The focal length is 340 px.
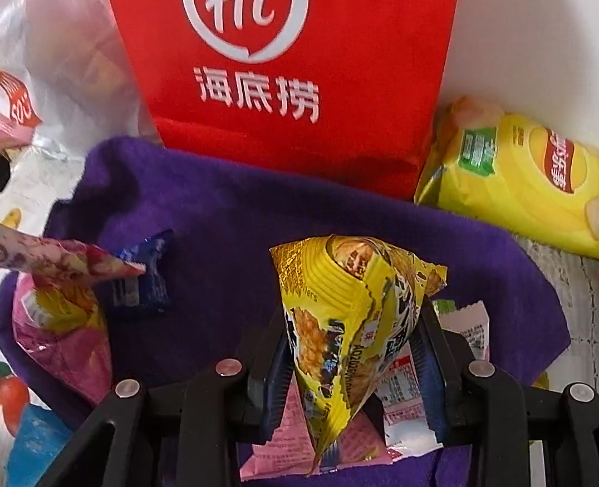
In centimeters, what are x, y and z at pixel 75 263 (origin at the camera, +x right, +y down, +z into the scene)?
(-12.6, 1.4, 16.1)

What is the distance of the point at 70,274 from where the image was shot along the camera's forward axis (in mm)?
160

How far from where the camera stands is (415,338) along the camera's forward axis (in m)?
0.097

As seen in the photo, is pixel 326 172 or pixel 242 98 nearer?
pixel 242 98

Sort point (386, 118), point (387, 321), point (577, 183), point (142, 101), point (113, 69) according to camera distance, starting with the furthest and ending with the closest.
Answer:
point (142, 101) → point (113, 69) → point (577, 183) → point (386, 118) → point (387, 321)

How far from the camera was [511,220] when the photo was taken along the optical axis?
0.673ft

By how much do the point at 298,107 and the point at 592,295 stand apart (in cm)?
25.0

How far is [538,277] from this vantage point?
0.570 ft

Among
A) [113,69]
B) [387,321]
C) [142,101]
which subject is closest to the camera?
[387,321]

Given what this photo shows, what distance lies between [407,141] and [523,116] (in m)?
0.139

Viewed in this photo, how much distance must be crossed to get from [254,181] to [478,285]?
16.4cm

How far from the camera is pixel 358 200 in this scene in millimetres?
214

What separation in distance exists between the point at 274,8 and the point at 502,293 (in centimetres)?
20.2

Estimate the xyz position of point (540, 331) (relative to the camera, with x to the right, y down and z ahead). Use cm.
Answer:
(13.9, 5.6, 16.1)

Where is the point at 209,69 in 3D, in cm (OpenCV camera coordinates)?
(-6.3, -11.0, 19.8)

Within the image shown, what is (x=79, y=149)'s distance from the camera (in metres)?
0.287

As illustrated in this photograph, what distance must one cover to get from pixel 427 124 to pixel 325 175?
8.2cm

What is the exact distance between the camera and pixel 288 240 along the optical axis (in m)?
0.234

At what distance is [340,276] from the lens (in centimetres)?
7.3

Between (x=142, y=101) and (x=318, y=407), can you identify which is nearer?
(x=318, y=407)

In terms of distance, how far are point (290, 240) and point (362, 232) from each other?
0.161 feet

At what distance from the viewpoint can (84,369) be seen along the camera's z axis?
0.163 meters
